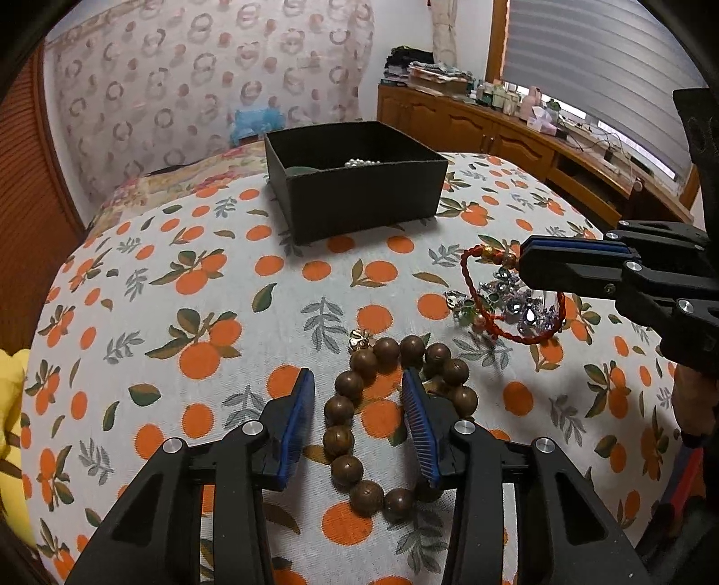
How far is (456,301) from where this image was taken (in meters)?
0.17

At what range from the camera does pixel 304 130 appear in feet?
0.78

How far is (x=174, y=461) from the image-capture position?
0.188 feet

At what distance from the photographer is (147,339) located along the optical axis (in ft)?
0.46

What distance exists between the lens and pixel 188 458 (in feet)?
0.21

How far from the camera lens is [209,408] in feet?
0.39

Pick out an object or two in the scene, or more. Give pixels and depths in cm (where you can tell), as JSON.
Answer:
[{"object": "wooden dresser", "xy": [516, 134], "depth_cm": 100.9}, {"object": "orange-patterned cloth", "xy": [202, 315], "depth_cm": 15.6}, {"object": "brown wooden bead bracelet", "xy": [386, 413]}]

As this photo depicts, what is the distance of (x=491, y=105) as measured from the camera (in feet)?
4.19

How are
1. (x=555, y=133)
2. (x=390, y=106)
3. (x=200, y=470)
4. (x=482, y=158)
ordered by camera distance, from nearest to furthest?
(x=200, y=470) < (x=482, y=158) < (x=555, y=133) < (x=390, y=106)

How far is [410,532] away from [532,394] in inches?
3.95

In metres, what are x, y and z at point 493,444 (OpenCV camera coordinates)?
(0.040, 0.041, 0.068)

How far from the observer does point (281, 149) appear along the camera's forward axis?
0.784 ft

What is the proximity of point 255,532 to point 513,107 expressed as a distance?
1.91 m

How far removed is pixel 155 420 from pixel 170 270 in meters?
0.12

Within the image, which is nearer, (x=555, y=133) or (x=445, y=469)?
(x=445, y=469)

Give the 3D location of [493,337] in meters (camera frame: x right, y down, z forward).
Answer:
(0.082, 0.019, 0.156)

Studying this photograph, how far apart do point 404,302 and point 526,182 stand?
0.33m

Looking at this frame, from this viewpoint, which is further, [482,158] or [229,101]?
[229,101]
